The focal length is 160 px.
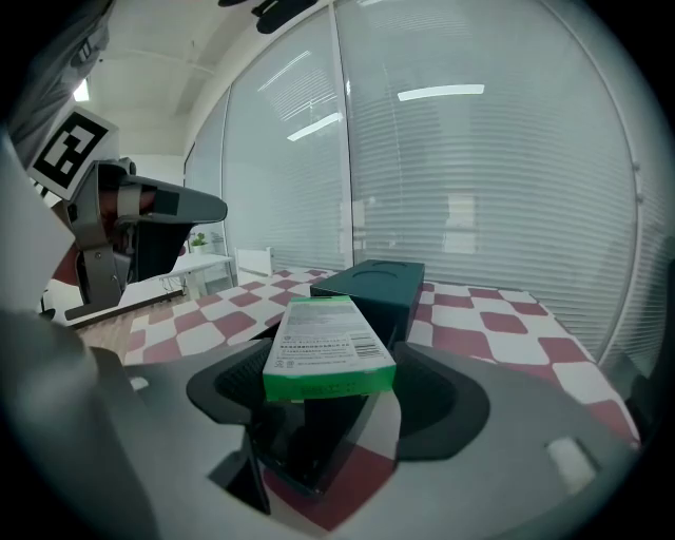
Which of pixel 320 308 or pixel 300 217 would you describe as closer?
pixel 320 308

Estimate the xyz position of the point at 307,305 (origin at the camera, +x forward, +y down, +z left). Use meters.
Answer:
(0.127, 0.031, 0.025)

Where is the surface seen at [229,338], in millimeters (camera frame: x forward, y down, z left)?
(198, 103, 160)

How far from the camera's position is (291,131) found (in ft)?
1.776

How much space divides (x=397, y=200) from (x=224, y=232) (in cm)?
117.4

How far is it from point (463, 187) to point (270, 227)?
768mm

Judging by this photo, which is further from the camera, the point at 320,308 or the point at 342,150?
the point at 342,150

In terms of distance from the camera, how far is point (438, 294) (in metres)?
0.317

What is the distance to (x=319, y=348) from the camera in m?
0.083

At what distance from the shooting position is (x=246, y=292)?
0.377 m

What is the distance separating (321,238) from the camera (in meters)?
0.591

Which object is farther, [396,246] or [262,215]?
[262,215]

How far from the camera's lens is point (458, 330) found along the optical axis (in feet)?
0.630

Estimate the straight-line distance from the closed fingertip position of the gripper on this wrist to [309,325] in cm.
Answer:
1.9

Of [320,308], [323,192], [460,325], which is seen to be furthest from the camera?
[323,192]

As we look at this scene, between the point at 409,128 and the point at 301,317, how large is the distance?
54.4 cm

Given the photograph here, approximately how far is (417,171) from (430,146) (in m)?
0.083

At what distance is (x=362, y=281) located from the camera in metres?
0.241

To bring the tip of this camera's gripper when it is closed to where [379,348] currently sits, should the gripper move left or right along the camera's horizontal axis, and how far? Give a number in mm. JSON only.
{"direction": "right", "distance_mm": 30}

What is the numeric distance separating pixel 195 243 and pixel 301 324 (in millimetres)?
1653

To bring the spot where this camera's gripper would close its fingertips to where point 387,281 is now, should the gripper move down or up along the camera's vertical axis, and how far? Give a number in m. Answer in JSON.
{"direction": "up", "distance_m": 0.033}

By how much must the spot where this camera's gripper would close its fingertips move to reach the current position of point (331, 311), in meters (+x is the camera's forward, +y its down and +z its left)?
(0.013, -0.019, -0.002)

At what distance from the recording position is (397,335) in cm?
16.5

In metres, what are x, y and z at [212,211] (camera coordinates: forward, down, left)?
(0.117, -0.051, 0.113)

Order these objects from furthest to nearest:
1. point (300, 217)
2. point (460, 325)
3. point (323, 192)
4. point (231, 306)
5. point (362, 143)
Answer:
point (300, 217) → point (323, 192) → point (362, 143) → point (231, 306) → point (460, 325)

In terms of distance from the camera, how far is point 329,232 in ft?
1.858

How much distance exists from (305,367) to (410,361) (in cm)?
4.9
